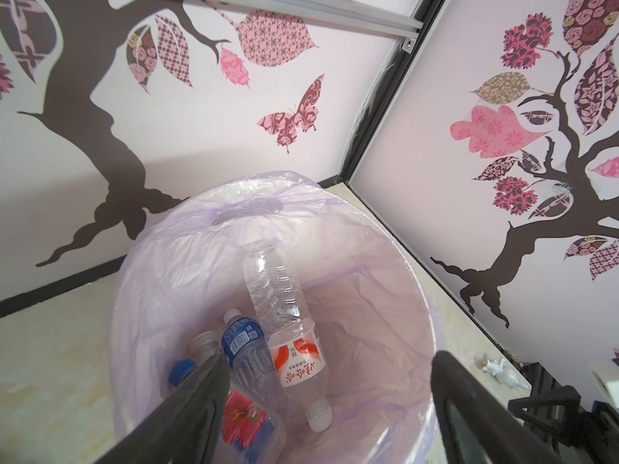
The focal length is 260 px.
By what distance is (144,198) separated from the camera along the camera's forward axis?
47.1 centimetres

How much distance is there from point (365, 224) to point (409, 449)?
0.200 meters

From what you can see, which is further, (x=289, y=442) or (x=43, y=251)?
(x=43, y=251)

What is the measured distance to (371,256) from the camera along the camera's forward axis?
1.064ft

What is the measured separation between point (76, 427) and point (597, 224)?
0.920 m

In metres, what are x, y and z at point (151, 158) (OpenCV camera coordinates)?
(-0.251, -0.111, 0.429)

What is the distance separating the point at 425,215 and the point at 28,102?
0.816 metres

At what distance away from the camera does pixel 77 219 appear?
0.418 meters

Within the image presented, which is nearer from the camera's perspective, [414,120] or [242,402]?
[242,402]

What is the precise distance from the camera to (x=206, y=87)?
0.404 metres

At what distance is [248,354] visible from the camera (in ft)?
1.248

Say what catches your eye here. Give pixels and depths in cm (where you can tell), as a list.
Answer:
- clear bottle (273, 293)
- bag (354, 241): 33.3 cm

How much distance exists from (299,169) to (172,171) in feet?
1.164

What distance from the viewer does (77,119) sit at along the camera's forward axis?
1.083 ft

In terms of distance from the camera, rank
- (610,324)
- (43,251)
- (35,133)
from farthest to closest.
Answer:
(610,324)
(43,251)
(35,133)

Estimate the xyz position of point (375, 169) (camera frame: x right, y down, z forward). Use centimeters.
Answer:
(22.3, -20.0, 85.3)

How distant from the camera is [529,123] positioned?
1.693 ft

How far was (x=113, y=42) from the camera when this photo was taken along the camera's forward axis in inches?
11.67
